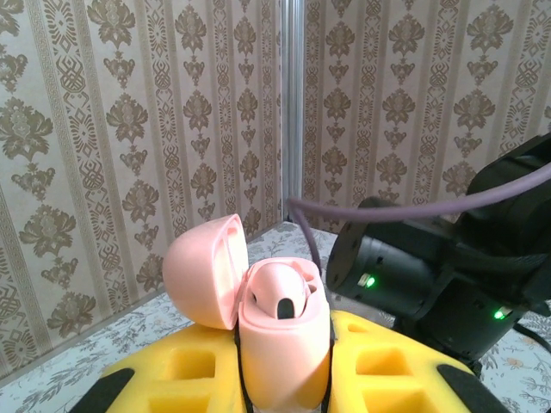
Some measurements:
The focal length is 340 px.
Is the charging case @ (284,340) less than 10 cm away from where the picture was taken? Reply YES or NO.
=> YES
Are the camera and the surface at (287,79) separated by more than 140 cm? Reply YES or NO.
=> NO
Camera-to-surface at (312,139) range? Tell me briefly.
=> 84.1 cm, roughly.
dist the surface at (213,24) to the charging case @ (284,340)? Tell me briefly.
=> Roughly 65.9 cm.
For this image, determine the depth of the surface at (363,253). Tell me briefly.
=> Around 20.2 cm.
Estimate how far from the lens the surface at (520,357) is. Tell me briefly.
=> It's roughly 44.0 cm from the lens.
